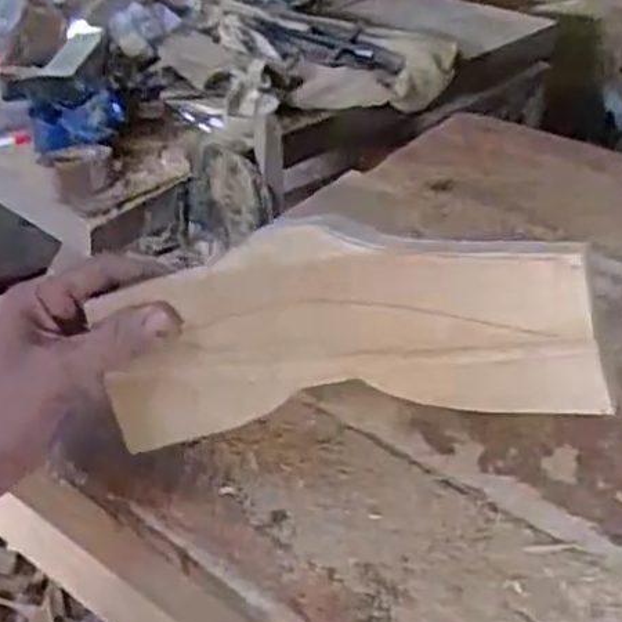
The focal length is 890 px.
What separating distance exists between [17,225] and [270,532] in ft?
3.455

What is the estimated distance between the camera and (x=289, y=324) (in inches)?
16.45

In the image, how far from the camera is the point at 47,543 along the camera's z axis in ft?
2.367

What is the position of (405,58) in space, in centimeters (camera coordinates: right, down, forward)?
(13.3, -35.4, 124.9)

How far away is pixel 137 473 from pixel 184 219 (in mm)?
580

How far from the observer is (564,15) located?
1434 mm

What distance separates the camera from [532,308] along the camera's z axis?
1.215 feet

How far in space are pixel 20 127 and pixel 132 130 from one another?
0.457 feet

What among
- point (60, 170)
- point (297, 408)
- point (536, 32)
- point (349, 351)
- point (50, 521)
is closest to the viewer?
point (349, 351)

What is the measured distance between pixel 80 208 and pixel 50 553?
38.1 centimetres

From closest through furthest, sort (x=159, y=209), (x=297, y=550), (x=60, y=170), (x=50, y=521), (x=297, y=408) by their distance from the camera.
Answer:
(x=297, y=550)
(x=297, y=408)
(x=50, y=521)
(x=60, y=170)
(x=159, y=209)

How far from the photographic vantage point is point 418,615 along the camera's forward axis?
0.425m

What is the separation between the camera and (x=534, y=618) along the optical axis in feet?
1.388

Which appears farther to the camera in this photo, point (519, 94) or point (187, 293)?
point (519, 94)

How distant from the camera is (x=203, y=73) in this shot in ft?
3.806

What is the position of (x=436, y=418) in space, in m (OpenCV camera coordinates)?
(0.069, 0.059, 0.505)

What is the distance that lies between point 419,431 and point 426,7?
3.554 feet

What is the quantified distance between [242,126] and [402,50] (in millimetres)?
319

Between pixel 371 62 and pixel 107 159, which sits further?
pixel 371 62

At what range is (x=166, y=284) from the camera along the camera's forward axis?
1.458 feet

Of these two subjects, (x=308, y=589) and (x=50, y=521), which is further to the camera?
(x=50, y=521)

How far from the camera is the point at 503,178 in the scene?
715mm

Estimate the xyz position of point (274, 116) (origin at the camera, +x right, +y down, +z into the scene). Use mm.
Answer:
(-46, -244, 1111)
